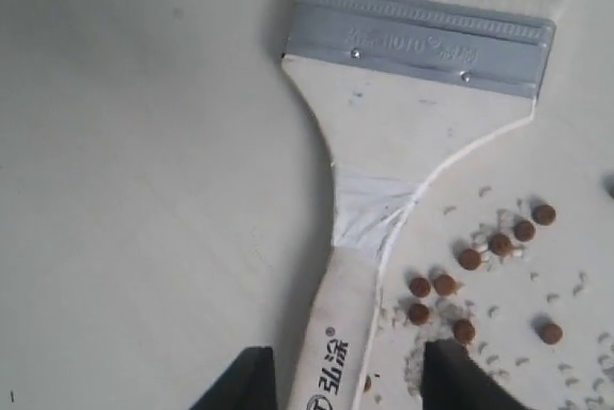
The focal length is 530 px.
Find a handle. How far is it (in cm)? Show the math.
Location: (326, 385)
Edges: (295, 376), (358, 392)
Apparent size = √((358 - 295)² + (392 - 376)²) = 65 px
Physical size ≈ 2.3 cm
Depth = focal length × physical size / apparent size = 530 × 2.3 / 65 = 18.8 cm
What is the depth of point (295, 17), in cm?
20.9
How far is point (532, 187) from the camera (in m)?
0.19
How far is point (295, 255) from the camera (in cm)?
20.5
